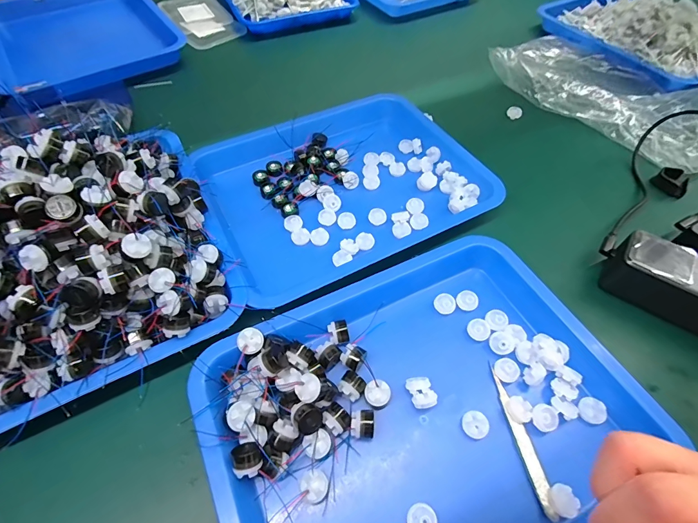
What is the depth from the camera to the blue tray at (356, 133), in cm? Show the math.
Edges: (244, 282), (502, 182)
True size across the view ~ 34.7 cm
Size in the image = sqrt((502 - 244)**2 + (282 - 182)**2) = 277 px
Focal length ~ 370 px
Distance from the camera = focal length * true size / size in the image = 370 * 34.7 / 277 = 46.4 cm
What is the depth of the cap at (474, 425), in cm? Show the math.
Edges: (475, 410), (475, 440)
True size across the view ~ 2.5 cm
Size in the image = 440 - 410 = 30 px
Distance from the camera = focal length * true size / size in the image = 370 * 2.5 / 30 = 30.8 cm
